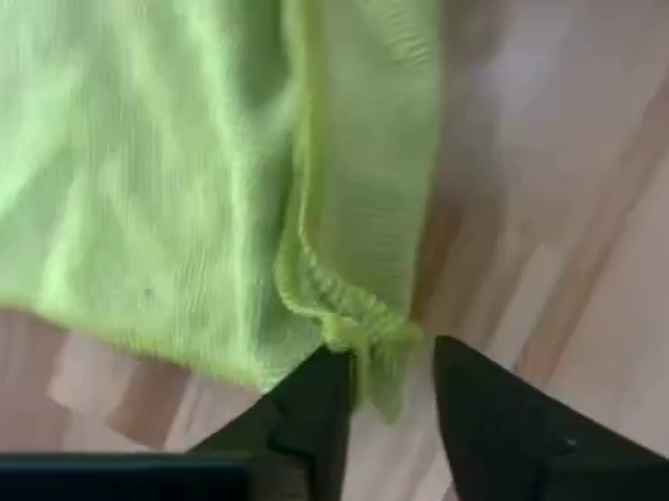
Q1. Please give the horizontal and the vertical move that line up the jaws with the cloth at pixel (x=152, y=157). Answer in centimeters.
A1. You'd go 7.1 centimetres left and 3.9 centimetres up.

